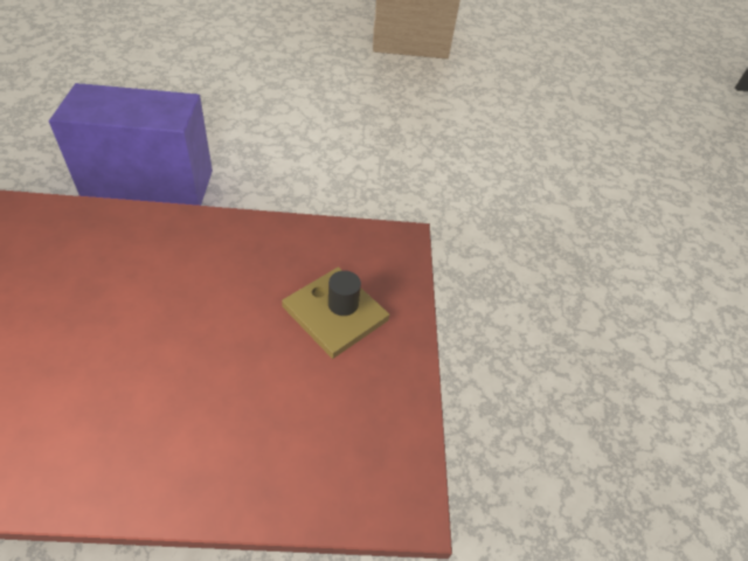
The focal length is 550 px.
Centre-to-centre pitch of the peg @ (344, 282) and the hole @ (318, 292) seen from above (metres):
0.046m
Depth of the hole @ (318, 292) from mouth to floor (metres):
0.010m
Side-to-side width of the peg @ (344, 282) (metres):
0.050m
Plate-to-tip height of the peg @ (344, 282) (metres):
0.053m
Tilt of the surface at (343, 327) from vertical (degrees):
90 degrees
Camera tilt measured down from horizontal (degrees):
49 degrees
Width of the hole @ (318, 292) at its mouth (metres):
0.023m
